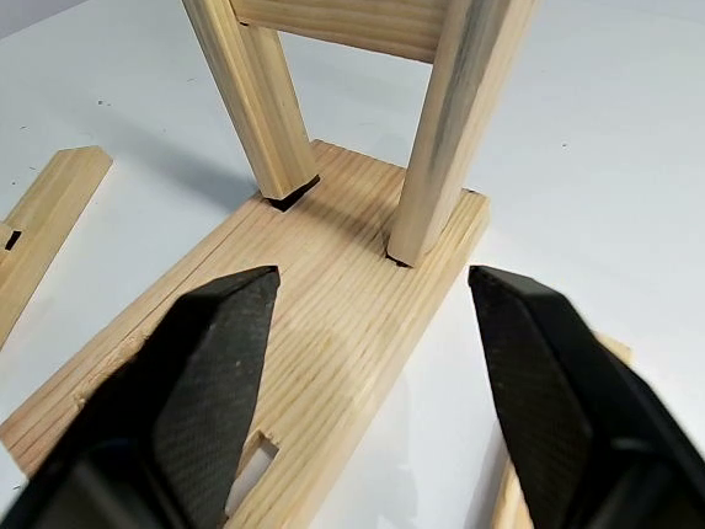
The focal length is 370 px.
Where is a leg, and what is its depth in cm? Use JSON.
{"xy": [244, 55], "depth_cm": 18.2}
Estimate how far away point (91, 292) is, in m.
0.235
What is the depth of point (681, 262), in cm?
20.1
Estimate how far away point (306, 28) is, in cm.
15.7
